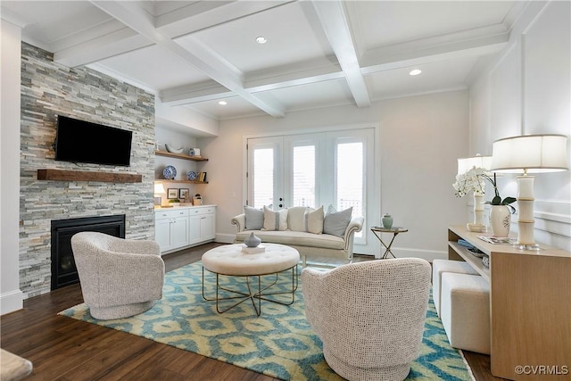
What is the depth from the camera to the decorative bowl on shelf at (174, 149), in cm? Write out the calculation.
Edge pixels: (164, 145), (183, 149)
Physical size across the view ≈ 40.2 cm
Size in the image = √((183 - 164)² + (149 - 145)²) = 19 px
Focal length ≈ 260 px
Depth = focal length × physical size / size in the image = 260 × 40.2 / 19 = 550.1 cm
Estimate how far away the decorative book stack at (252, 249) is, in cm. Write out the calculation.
Edge pixels: (241, 249), (265, 249)
Physical size across the view ≈ 24.4 cm
Size in the image = 265 - 241 = 24 px
Depth = focal length × physical size / size in the image = 260 × 24.4 / 24 = 264.3 cm
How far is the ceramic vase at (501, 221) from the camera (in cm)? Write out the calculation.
Edge pixels: (501, 205), (499, 237)
Physical size across the view ≈ 27.1 cm
Size in the image = √((501 - 499)² + (237 - 205)²) = 32 px
Depth = focal length × physical size / size in the image = 260 × 27.1 / 32 = 220.2 cm
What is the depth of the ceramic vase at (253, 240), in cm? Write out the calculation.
Edge pixels: (257, 236), (247, 247)
Physical size across the view ≈ 16.1 cm
Size in the image = √((257 - 247)² + (247 - 236)²) = 15 px
Depth = focal length × physical size / size in the image = 260 × 16.1 / 15 = 279.1 cm
